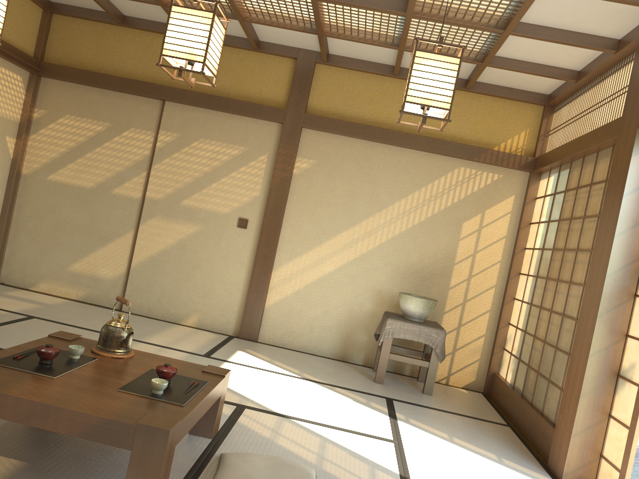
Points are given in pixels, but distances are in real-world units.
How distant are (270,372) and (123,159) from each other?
284 centimetres

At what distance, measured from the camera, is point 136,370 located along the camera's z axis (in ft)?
8.96

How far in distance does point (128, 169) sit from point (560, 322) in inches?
171

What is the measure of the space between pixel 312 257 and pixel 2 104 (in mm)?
3420

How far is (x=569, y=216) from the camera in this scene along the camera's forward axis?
14.6 ft

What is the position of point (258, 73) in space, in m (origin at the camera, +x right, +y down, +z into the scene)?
(-0.63, -1.71, 5.68)

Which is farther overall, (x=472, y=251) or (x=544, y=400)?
(x=472, y=251)

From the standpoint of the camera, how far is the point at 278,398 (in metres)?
3.88

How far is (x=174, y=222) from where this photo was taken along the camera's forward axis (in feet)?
18.8

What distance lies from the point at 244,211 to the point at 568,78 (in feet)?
10.6

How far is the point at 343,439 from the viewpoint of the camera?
3355mm

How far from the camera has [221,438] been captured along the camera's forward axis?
9.78 feet

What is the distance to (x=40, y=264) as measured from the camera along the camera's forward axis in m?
5.85

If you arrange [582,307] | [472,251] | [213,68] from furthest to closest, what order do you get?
[472,251], [582,307], [213,68]

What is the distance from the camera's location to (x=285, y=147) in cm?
557

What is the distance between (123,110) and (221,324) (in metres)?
2.45

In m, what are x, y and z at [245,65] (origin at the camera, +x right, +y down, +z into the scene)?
(-0.76, -1.79, 5.68)

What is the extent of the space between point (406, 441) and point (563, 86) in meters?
3.46

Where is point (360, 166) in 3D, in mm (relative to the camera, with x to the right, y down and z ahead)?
(413, -741, 5596)

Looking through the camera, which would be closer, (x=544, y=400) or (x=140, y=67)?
(x=544, y=400)

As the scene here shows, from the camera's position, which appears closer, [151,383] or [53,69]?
[151,383]

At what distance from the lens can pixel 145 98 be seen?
5784 millimetres

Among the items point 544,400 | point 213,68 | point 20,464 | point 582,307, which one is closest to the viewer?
point 20,464
